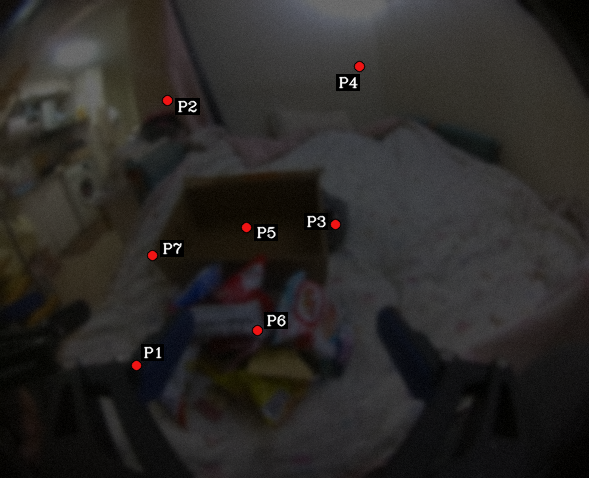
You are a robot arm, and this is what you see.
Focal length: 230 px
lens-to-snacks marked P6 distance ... 218mm
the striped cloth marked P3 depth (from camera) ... 432mm
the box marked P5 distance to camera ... 485mm
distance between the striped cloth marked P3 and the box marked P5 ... 188mm
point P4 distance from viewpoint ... 1382mm
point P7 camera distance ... 331mm
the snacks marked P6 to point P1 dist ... 166mm
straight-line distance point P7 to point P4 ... 2021mm
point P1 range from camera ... 60mm
